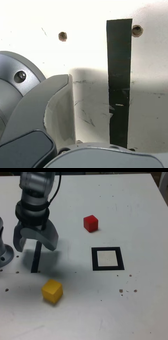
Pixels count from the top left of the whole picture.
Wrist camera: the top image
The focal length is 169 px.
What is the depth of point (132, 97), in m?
0.163
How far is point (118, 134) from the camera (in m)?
0.192
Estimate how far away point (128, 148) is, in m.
0.198
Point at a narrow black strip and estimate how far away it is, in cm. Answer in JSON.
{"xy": [119, 74], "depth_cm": 15.6}
